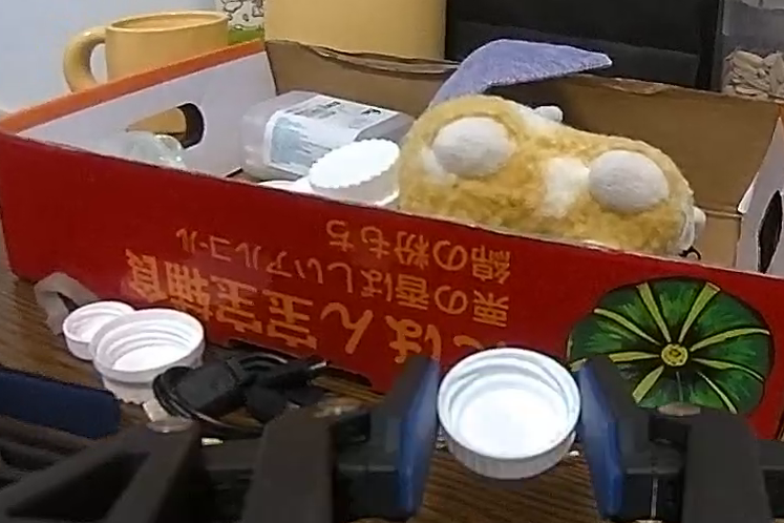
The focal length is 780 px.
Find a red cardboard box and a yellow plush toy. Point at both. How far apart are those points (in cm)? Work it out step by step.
Red cardboard box: at (352, 286), depth: about 24.0 cm
Yellow plush toy: at (481, 158), depth: about 24.7 cm
Difference across the image: about 5.7 cm
Depth difference = 24.7 - 24.0 = 0.7 cm
Total distance = sqrt(difference across the image^2 + depth difference^2) = sqrt(5.7^2 + 0.7^2) = 5.7 cm
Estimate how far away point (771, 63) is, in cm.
54.9
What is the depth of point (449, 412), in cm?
12.5
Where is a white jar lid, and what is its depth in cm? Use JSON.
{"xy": [89, 319], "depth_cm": 26.4}
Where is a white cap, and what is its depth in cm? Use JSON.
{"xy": [509, 404], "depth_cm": 12.7}
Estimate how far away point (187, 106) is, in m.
0.414
